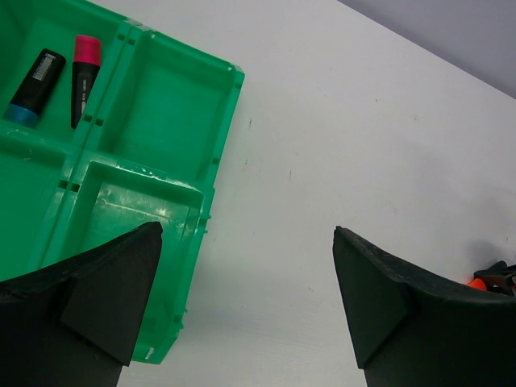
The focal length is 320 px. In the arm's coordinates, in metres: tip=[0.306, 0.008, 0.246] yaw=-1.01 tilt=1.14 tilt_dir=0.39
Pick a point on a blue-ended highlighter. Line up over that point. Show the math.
Blue-ended highlighter: pixel (31, 97)
Going straight down, the gripper lands at: (191, 248)
Error right in the image ≈ -0.162 m
Error up in the image ≈ 0.149 m
Image right, in the arm's axes = (cos(yaw), sin(yaw)) = (cos(-1.01), sin(-1.01)) = (0.532, -0.847)
Image up, in the arm's axes = (-sin(yaw), cos(yaw)) = (0.847, 0.532)
Move = error right × image right + error up × image up = -0.162 × (0.532, -0.847) + 0.149 × (0.847, 0.532) = (0.040, 0.216) m
New position = tip + move = (0.306, 0.008) + (0.040, 0.216) = (0.346, 0.224) m
Distance to move = √(0.040² + 0.216²) = 0.220 m
Lined up before the move (within 0.02 m)? 0.220 ≥ 0.02, so no
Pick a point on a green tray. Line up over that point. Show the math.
Green tray: pixel (65, 207)
Going straight down, the gripper lands at: (191, 248)
Error right in the image ≈ -0.105 m
Error up in the image ≈ 0.028 m
Image right, in the arm's axes = (cos(yaw), sin(yaw)) = (cos(-1.01), sin(-1.01)) = (0.532, -0.847)
Image up, in the arm's axes = (-sin(yaw), cos(yaw)) = (0.847, 0.532)
Move = error right × image right + error up × image up = -0.105 × (0.532, -0.847) + 0.028 × (0.847, 0.532) = (-0.032, 0.104) m
New position = tip + move = (0.306, 0.008) + (-0.032, 0.104) = (0.274, 0.112) m
Distance to move = √((-0.032)² + 0.104²) = 0.109 m
Lined up before the move (within 0.02 m)? 0.109 ≥ 0.02, so no
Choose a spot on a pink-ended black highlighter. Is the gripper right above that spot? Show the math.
Pink-ended black highlighter: pixel (86, 56)
Going straight down, the gripper lands at: (191, 248)
Error right in the image ≈ -0.117 m
Error up in the image ≈ 0.202 m
Image right, in the arm's axes = (cos(yaw), sin(yaw)) = (cos(-1.01), sin(-1.01)) = (0.532, -0.847)
Image up, in the arm's axes = (-sin(yaw), cos(yaw)) = (0.847, 0.532)
Move = error right × image right + error up × image up = -0.117 × (0.532, -0.847) + 0.202 × (0.847, 0.532) = (0.109, 0.207) m
New position = tip + move = (0.306, 0.008) + (0.109, 0.207) = (0.415, 0.215) m
Distance to move = √(0.109² + 0.207²) = 0.234 m
Lined up (within 0.02 m)? 0.234 ≥ 0.02, so no
